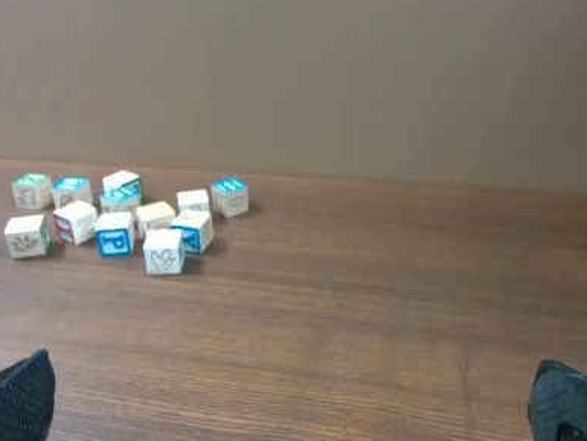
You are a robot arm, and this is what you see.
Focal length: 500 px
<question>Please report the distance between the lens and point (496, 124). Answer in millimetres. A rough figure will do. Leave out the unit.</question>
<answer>566</answer>
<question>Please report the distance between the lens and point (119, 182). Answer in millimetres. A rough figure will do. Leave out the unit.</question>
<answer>539</answer>
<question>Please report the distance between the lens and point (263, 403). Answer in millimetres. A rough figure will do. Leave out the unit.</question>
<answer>318</answer>
